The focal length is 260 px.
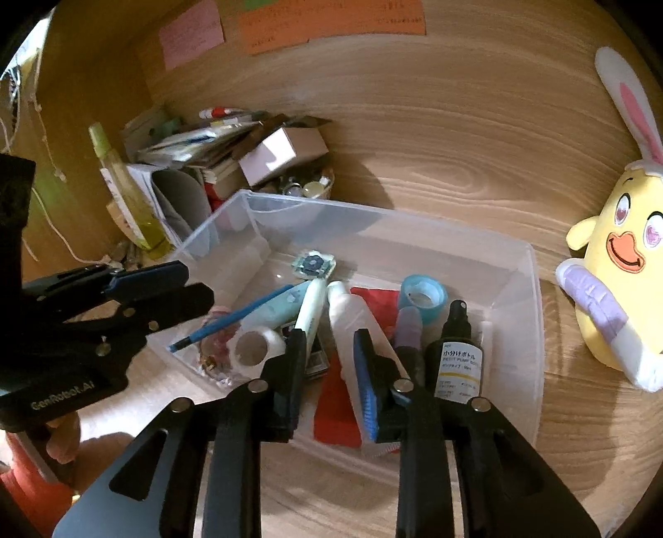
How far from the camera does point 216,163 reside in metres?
0.243

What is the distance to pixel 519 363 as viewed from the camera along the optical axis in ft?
0.355

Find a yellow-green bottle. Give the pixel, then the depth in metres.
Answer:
(129, 194), 0.246 metres

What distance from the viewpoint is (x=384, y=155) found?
255mm

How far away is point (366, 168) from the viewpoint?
27.7cm

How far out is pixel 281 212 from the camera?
228 millimetres

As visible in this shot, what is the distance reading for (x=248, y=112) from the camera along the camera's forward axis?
0.901 feet

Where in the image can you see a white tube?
(352,327)

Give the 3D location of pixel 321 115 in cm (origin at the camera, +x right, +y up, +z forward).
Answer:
(-0.5, 18.1, 24.9)

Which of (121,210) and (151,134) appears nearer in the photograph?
(121,210)

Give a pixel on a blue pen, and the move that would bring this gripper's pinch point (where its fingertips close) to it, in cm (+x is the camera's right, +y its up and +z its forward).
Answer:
(231,319), offset (-8.1, 0.0, 7.5)

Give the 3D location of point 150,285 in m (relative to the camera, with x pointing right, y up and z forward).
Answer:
(-0.094, -0.005, 0.113)

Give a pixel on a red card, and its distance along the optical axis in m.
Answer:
[336,413], 0.131 m

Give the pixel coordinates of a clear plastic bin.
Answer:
(535, 314)

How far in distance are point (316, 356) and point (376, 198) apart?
206mm

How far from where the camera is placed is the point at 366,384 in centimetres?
8.2

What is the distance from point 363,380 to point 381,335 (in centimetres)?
5.5

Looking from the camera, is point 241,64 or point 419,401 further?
point 241,64

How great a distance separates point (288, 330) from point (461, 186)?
0.226 metres

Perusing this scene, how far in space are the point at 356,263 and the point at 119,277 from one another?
0.190 meters

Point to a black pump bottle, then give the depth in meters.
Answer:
(457, 356), 0.130 meters

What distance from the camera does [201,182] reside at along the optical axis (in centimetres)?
25.3

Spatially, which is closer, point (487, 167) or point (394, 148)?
point (487, 167)
